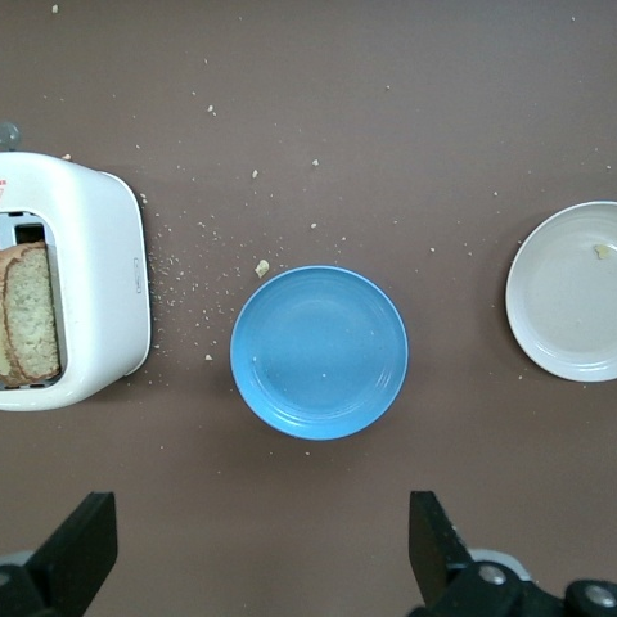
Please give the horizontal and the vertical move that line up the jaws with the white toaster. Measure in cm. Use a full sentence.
Depth aside, aligning with the white toaster needs a move of 23.2 centimeters to the left and 13.4 centimeters up.
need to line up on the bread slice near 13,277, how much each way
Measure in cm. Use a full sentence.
Lining up the fingers on the bread slice near 13,277 means moving them 19.7 centimeters to the left and 7.2 centimeters up.
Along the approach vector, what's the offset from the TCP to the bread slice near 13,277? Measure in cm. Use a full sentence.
Measured along the approach axis, the fingertips are short of the bread slice near 13,277 by 20.5 centimeters.
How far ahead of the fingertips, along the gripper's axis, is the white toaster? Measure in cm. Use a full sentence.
The approach depth from the fingertips to the white toaster is about 25.4 centimeters.
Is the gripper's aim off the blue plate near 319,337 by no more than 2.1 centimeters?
Nope
